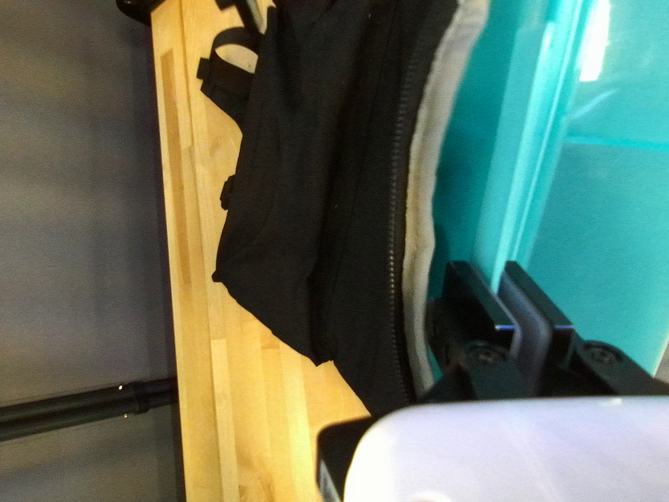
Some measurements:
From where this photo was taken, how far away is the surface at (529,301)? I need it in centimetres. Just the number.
13.5
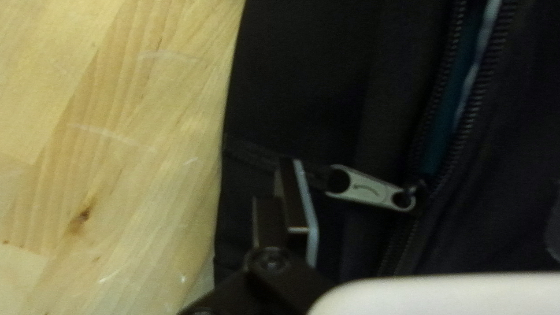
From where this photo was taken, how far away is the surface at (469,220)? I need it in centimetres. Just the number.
23.0
